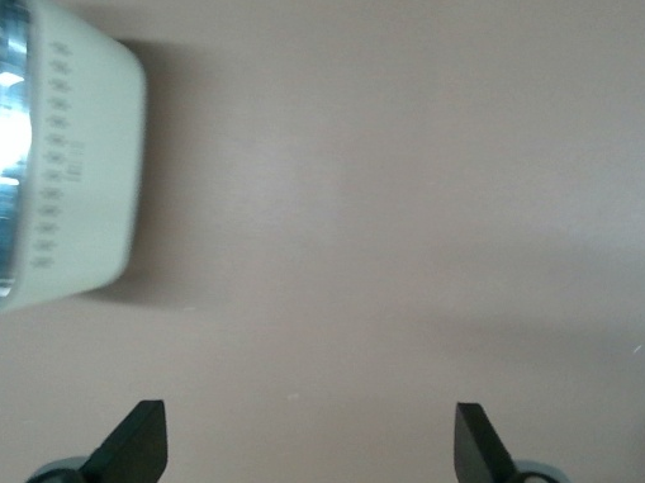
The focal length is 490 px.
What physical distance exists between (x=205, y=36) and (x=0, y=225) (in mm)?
267

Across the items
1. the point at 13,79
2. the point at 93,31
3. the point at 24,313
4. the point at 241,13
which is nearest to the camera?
the point at 13,79

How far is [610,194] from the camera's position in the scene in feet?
1.48

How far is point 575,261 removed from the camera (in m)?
0.46

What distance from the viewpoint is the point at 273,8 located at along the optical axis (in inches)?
19.07

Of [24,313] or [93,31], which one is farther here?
[24,313]

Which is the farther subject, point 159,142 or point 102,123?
point 159,142

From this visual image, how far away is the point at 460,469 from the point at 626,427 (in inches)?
16.81

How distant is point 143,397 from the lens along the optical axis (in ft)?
1.72

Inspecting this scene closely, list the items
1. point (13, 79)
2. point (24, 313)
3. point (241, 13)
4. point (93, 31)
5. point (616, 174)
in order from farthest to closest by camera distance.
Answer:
1. point (24, 313)
2. point (241, 13)
3. point (616, 174)
4. point (93, 31)
5. point (13, 79)

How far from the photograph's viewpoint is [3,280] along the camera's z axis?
1.141 ft

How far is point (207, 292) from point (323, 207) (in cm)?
14.8

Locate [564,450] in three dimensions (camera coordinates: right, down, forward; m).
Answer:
(0.238, 0.206, 0.470)

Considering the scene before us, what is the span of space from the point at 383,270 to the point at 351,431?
0.17 meters

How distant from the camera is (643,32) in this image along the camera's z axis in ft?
1.45

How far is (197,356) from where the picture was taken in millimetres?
513

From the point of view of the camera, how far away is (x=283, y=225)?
1.620 feet

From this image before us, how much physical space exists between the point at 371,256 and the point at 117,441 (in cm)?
37.4

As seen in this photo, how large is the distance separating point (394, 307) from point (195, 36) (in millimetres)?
335

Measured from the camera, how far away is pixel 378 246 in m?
0.48

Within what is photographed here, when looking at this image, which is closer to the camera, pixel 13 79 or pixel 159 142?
pixel 13 79

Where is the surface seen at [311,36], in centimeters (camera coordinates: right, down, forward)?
(-1.1, -20.1, 48.1)

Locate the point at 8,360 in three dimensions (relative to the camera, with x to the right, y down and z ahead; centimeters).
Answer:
(-34.2, 13.0, 54.2)
